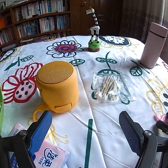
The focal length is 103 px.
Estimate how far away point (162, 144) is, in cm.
5.4
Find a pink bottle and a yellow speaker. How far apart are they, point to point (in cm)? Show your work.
Pink bottle: at (153, 46), depth: about 25.6 cm
Yellow speaker: at (58, 87), depth: about 14.2 cm
Gap across the image: about 28.6 cm
Depth gap = 25.6 - 14.2 = 11.4 cm
Straight-line distance = sqrt(gap across the image^2 + depth gap^2) = sqrt(28.6^2 + 11.4^2) = 30.8 cm
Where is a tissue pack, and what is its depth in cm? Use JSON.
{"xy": [46, 162], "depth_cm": 9.1}
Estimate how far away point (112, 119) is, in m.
0.184
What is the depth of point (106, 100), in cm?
21.6
